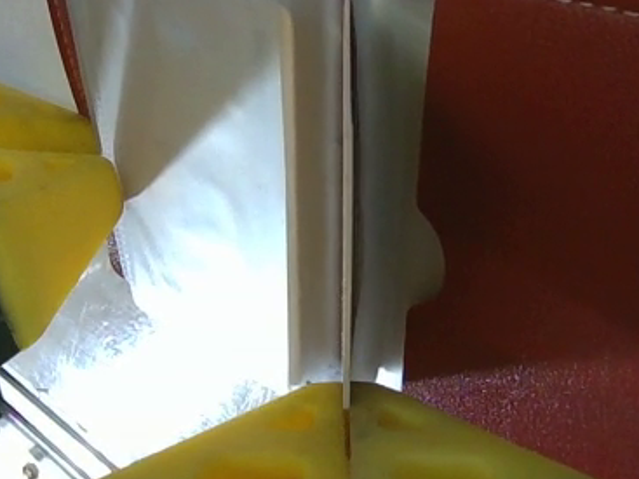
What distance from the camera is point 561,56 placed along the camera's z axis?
0.088m

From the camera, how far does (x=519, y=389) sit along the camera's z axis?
0.120 metres

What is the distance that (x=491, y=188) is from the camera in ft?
0.342

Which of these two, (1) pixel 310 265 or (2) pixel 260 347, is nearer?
(1) pixel 310 265

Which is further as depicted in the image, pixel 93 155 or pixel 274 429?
pixel 93 155

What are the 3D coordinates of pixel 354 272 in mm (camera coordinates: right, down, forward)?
(7, 6, 129)

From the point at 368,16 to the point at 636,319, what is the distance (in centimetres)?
6.1

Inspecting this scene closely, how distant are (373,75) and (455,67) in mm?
16

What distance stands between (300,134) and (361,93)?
0.041 feet

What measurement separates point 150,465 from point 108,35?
96mm

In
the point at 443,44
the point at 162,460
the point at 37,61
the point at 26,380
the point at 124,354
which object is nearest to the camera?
the point at 162,460

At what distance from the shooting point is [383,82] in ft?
0.356

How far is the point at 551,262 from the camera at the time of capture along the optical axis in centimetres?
10.4

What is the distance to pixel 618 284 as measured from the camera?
0.099 metres

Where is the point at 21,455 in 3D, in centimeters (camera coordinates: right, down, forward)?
(-15.8, 11.4, 37.8)

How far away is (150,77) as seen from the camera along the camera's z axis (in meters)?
0.134

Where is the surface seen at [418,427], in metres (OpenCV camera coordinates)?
(0.011, 0.021, 0.079)

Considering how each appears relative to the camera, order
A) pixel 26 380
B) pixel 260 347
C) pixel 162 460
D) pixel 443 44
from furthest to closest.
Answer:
pixel 26 380 → pixel 260 347 → pixel 443 44 → pixel 162 460

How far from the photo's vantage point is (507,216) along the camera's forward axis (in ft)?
0.344

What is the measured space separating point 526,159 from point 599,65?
1.8 cm

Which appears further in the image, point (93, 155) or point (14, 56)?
point (14, 56)

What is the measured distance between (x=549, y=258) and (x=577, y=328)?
0.040ft

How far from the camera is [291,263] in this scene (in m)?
0.130
